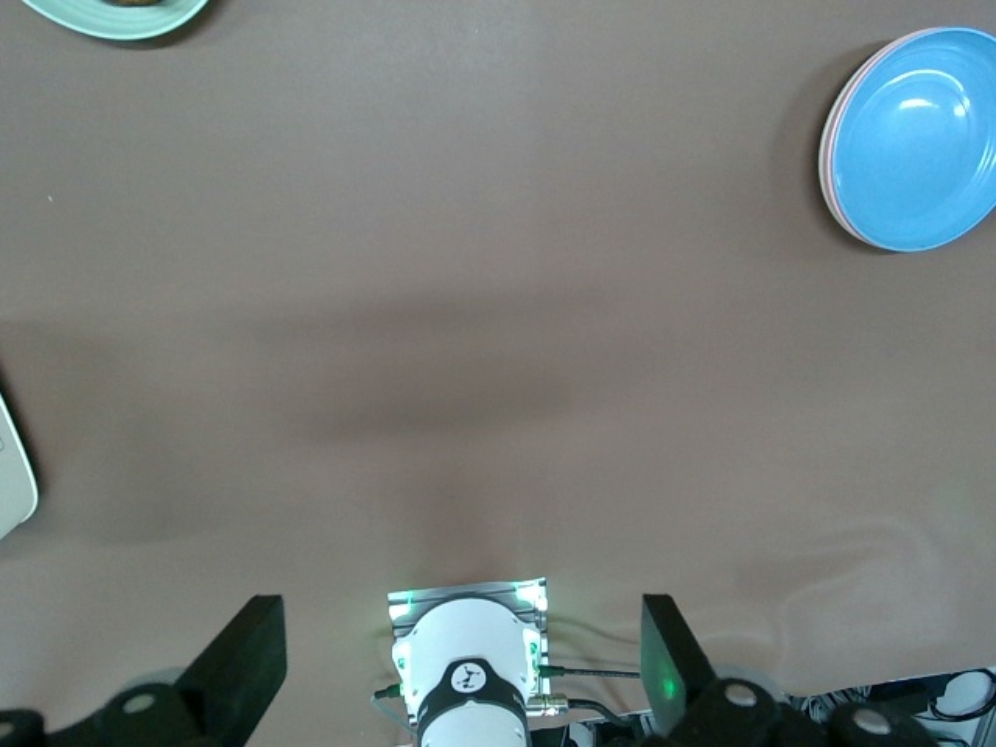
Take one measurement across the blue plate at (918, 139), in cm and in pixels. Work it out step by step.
Physical size ≈ 20.4 cm
Edge pixels: (906, 36), (906, 252)
Size in pixels = 252 − 36 = 216 px
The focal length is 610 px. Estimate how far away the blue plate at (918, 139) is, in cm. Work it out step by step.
Distance from the camera = focal length × physical size ÷ size in pixels = 610 × 20.4 ÷ 216 = 57.6 cm
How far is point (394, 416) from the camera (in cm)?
64.5
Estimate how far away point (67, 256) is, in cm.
55.1
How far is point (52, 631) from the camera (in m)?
0.693
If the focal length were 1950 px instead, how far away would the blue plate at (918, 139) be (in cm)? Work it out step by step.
Distance from the camera = focal length × physical size ÷ size in pixels = 1950 × 20.4 ÷ 216 = 184.2 cm
